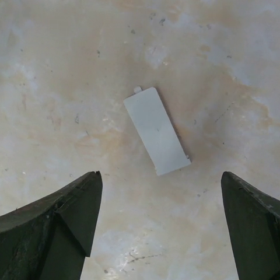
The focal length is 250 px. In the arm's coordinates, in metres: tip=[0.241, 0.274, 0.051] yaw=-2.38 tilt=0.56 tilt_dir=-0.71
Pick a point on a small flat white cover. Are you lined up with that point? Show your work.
Small flat white cover: pixel (157, 129)
Spot straight below the gripper: (163, 154)
Gap right in the image ≈ -0.004 m
Gap up in the image ≈ 0.019 m
Image right, in the arm's axes = (cos(yaw), sin(yaw)) = (cos(-2.38), sin(-2.38)) = (-0.724, -0.690)
Image up, in the arm's axes = (-sin(yaw), cos(yaw)) = (0.690, -0.724)
Move = gap right × image right + gap up × image up = -0.004 × (-0.724, -0.690) + 0.019 × (0.690, -0.724) = (0.016, -0.011) m
Goal = tip + move = (0.241, 0.274) + (0.016, -0.011) = (0.257, 0.263) m
Distance to move = √(0.016² + (-0.011)²) = 0.019 m
Lined up (within 0.02 m)? 0.019 < 0.02, so yes
